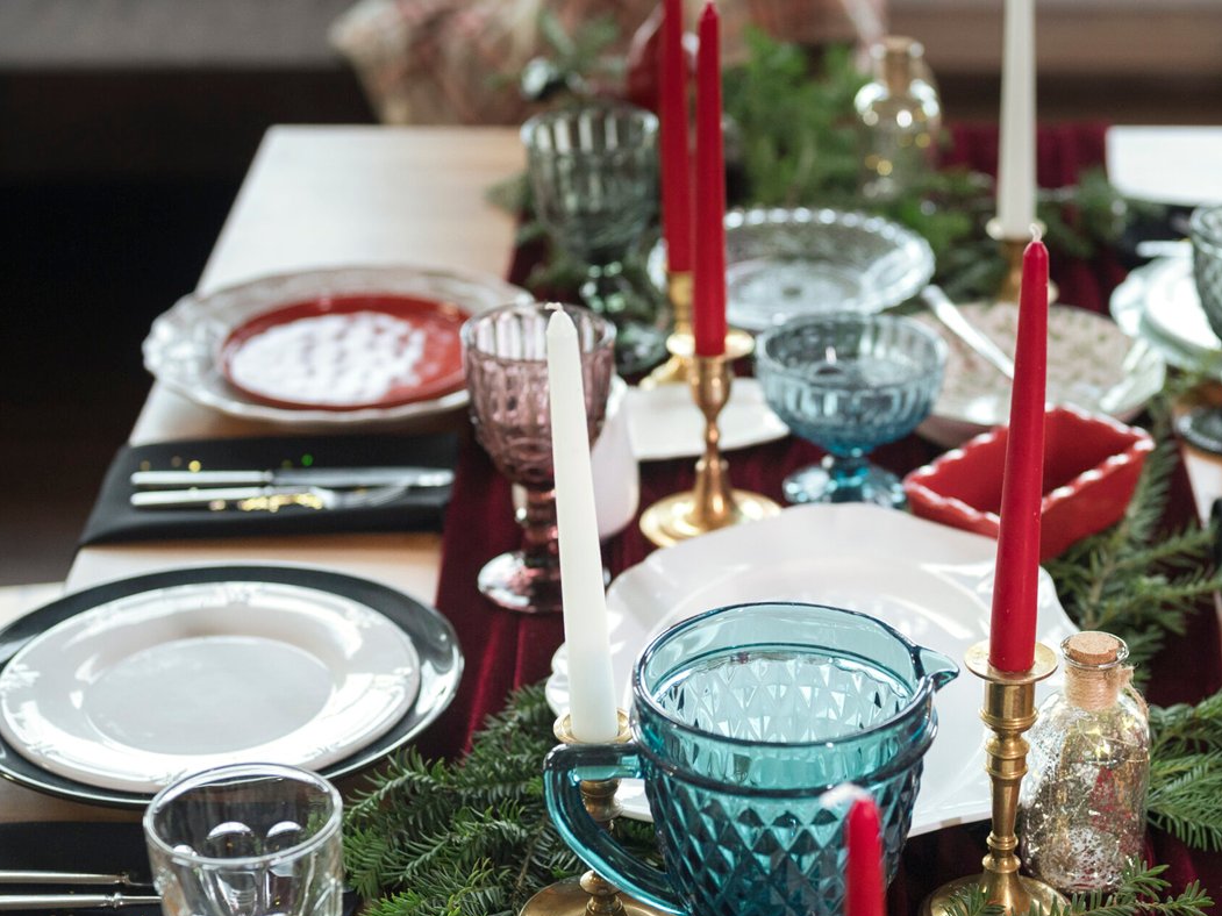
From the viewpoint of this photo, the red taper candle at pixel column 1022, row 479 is 1.45 m away.
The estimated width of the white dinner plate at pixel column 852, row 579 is 0.29 m.
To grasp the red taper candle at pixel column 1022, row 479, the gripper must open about 0.02 m.
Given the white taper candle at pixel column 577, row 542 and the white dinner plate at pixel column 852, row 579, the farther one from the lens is the white dinner plate.
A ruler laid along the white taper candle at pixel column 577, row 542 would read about 0.22 m.
